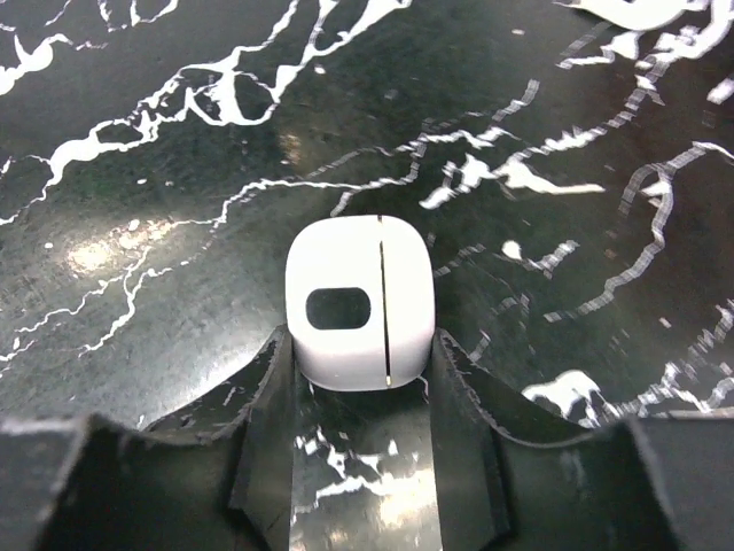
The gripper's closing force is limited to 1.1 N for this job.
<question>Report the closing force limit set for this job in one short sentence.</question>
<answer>The closing force limit is 1.1 N.</answer>
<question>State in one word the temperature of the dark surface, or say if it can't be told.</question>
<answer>Unknown</answer>
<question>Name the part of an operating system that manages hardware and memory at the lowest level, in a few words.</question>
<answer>The kernel</answer>
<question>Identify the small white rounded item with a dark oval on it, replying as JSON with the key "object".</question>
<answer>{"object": "small white case, possibly an earbud charging case"}</answer>
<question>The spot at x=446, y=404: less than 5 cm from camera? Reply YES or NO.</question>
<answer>NO.</answer>
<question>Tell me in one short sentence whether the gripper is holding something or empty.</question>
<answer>The gripper has an object held between its two fingers.</answer>
